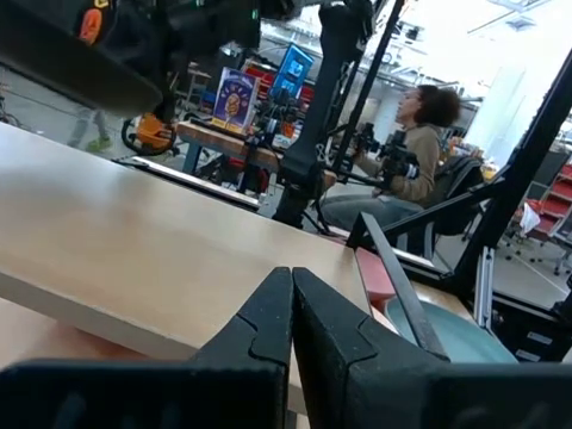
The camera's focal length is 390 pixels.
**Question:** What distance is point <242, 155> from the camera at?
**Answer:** 1882 millimeters

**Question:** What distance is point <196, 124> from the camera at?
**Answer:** 1990 millimeters

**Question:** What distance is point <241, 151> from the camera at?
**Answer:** 1868 millimeters

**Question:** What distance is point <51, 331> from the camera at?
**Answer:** 331 millimeters

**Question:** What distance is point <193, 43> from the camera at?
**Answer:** 371 millimeters

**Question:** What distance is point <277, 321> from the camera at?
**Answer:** 71 millimeters

